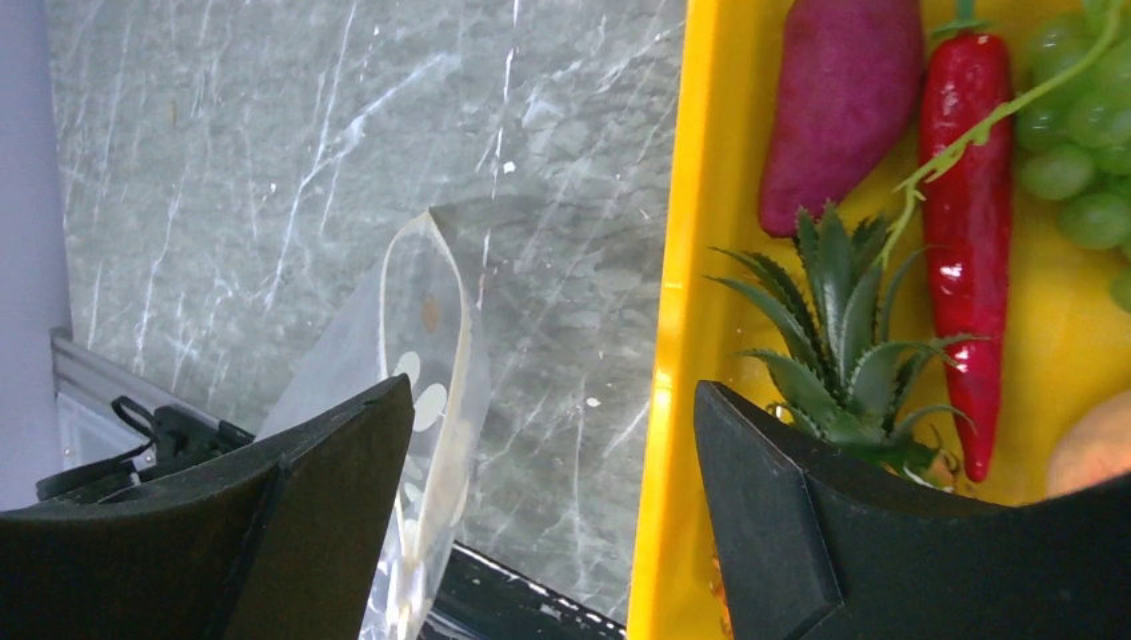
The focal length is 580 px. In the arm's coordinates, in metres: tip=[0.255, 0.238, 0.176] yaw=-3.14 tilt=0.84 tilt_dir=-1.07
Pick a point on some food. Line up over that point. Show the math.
Food: pixel (840, 107)
Spot straight below the gripper: (678, 328)
Error right in the picture ≈ 0.054 m
Error up in the picture ≈ 0.085 m
Picture right, in the arm's axes = (cos(yaw), sin(yaw)) = (cos(-3.14), sin(-3.14)) = (-1.000, -0.002)
Picture up, in the arm's axes = (-sin(yaw), cos(yaw)) = (0.002, -1.000)
Move = error right * picture right + error up * picture up = 0.054 * (-1.000, -0.002) + 0.085 * (0.002, -1.000) = (-0.054, -0.085) m
New position = tip + move = (0.255, 0.238) + (-0.054, -0.085) = (0.201, 0.153) m
Length of the move = sqrt((-0.054)^2 + (-0.085)^2) = 0.101 m
Lined up before moving (within 0.02 m)? 0.101 >= 0.02, so no
